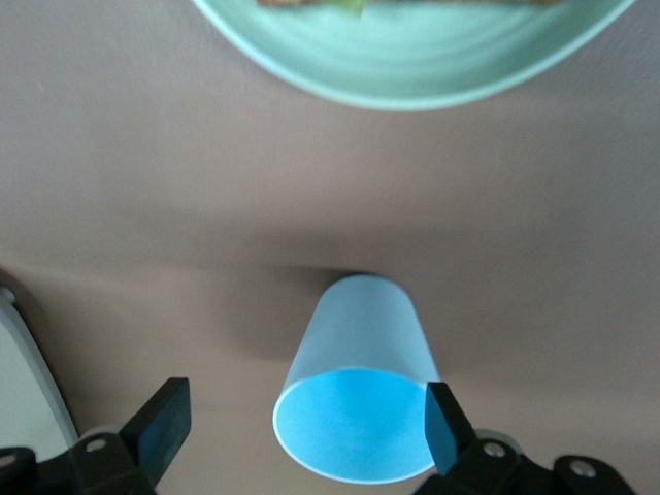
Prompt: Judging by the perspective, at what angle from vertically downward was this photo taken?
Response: 29°

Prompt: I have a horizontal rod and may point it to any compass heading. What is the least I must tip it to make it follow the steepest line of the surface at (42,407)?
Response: 88°

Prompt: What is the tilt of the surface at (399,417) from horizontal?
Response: 87°

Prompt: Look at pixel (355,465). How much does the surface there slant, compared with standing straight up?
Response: 5°

